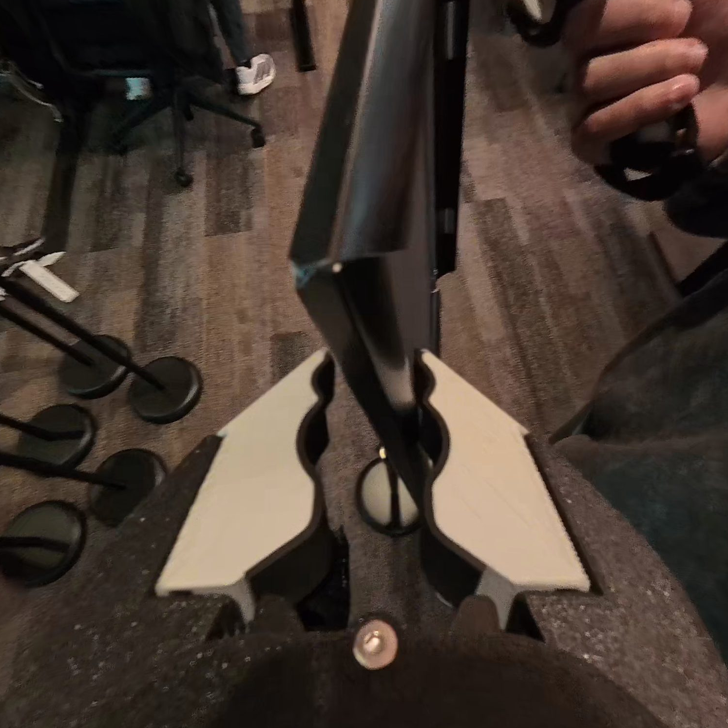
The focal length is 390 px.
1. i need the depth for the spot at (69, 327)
0.99 m.
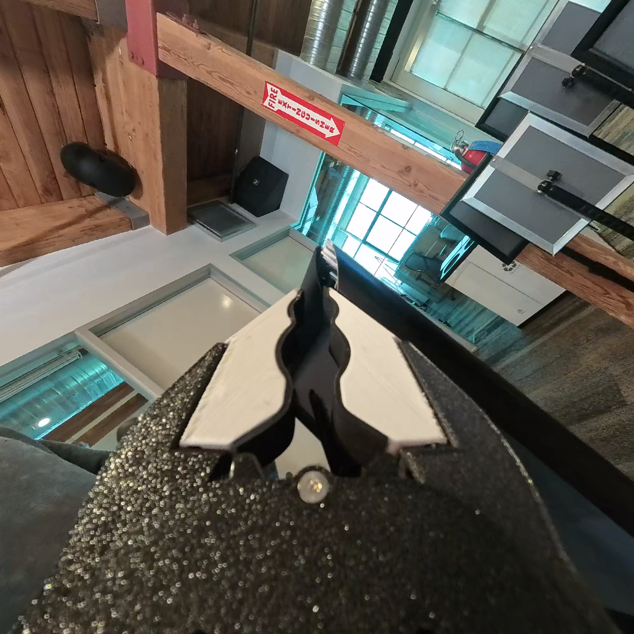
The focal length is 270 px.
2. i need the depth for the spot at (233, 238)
2.53 m.
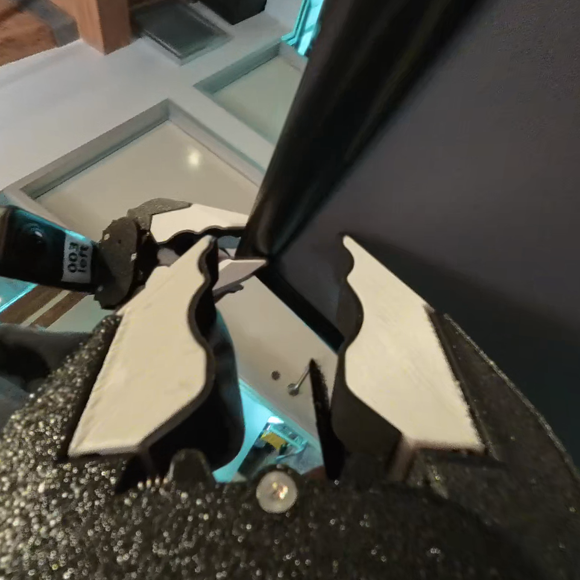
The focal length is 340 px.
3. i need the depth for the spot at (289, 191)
0.14 m.
